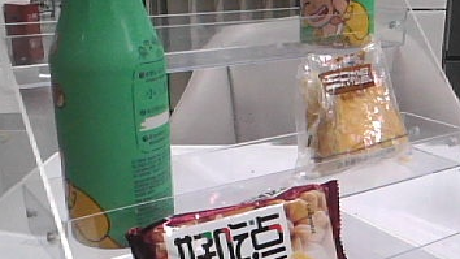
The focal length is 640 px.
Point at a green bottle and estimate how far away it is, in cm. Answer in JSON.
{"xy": [107, 54], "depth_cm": 34.6}
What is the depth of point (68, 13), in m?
0.35
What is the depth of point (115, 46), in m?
0.35
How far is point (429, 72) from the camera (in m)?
1.04
